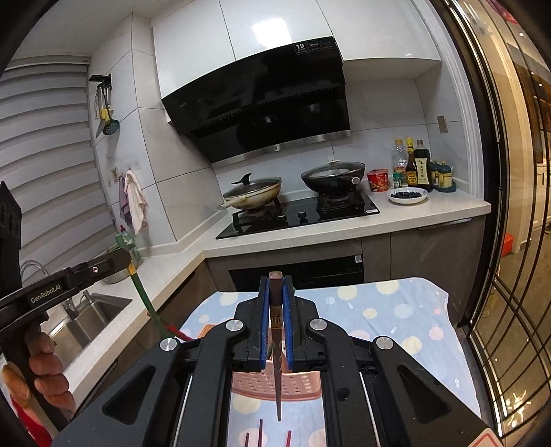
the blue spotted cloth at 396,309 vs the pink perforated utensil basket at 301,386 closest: pink perforated utensil basket
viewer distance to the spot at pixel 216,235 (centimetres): 107.7
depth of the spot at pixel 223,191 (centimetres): 144.0
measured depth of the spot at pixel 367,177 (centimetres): 111.3
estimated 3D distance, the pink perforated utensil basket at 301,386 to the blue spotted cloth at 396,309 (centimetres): 28.7
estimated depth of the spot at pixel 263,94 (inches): 33.0
